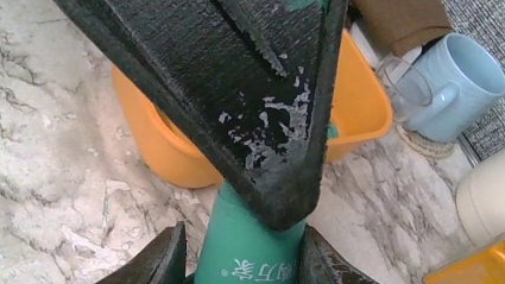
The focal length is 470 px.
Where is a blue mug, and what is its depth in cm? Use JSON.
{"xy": [481, 79], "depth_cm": 53.2}
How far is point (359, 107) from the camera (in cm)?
46.0
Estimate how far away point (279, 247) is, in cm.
12.4
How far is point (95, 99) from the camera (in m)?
0.375
